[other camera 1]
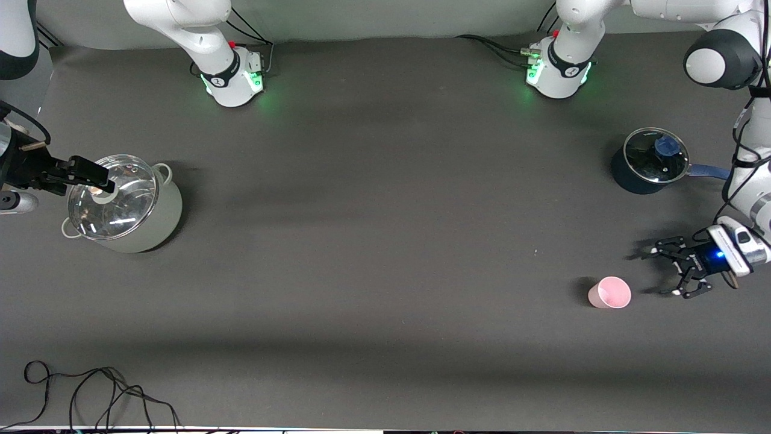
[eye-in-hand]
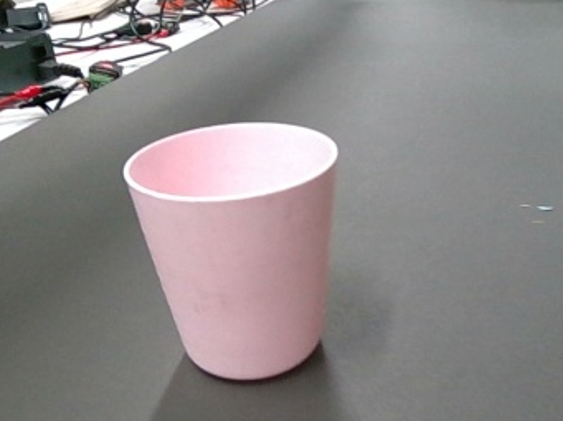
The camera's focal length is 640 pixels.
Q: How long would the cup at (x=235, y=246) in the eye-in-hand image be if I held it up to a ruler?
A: Approximately 10.3 cm.
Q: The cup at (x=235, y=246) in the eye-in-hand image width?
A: Approximately 6.5 cm.
